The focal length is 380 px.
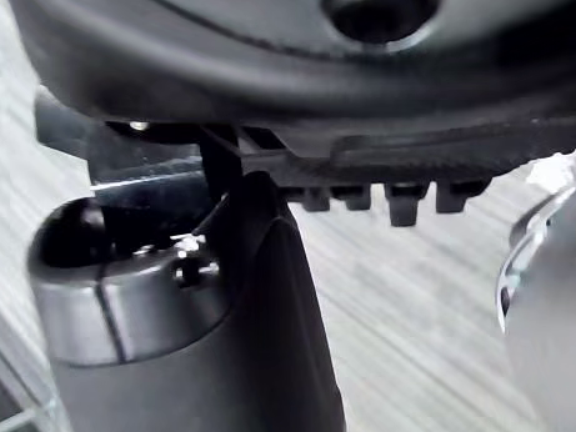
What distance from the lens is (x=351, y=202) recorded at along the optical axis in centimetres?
10.7

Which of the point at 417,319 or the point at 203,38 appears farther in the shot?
the point at 417,319

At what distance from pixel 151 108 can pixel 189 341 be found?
33 mm

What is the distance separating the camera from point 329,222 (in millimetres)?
784

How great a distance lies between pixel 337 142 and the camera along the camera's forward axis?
6.4cm

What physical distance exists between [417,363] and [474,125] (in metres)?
0.811

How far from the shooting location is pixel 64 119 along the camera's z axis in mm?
69

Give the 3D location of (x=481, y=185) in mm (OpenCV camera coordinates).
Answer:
(47, -8, 87)

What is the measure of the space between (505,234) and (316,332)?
0.643 metres

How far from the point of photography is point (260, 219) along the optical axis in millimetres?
64

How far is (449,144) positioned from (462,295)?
2.266 feet

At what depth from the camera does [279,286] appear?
0.207ft

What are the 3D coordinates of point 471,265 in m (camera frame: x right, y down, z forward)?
(0.332, 0.089, 0.643)

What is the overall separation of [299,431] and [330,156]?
0.049 m

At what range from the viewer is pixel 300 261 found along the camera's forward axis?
7.3cm

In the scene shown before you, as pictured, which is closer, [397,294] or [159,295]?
[159,295]

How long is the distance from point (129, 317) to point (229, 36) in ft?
0.120

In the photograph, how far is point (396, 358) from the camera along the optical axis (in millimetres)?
779

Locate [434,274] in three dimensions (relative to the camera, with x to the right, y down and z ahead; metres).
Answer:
(0.278, 0.111, 0.685)

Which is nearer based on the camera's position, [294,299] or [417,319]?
[294,299]

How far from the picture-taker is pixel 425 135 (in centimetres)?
6.1
